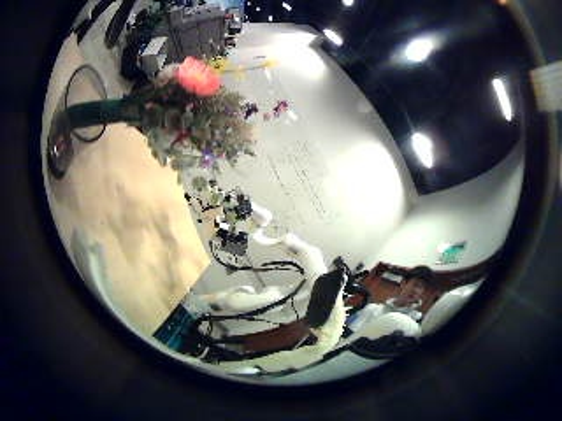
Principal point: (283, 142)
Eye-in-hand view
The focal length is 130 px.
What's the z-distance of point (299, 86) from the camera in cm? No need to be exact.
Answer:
208 centimeters
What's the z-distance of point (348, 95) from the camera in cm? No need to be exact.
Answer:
228 centimeters
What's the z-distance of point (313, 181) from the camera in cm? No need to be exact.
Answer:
146 centimeters
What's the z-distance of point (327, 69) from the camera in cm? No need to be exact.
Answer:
253 centimeters
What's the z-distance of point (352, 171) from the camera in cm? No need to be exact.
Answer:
161 centimeters
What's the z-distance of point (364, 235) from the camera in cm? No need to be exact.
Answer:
126 centimeters
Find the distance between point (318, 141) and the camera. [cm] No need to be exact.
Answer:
170 centimeters
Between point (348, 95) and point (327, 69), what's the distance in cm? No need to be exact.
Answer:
78 centimeters
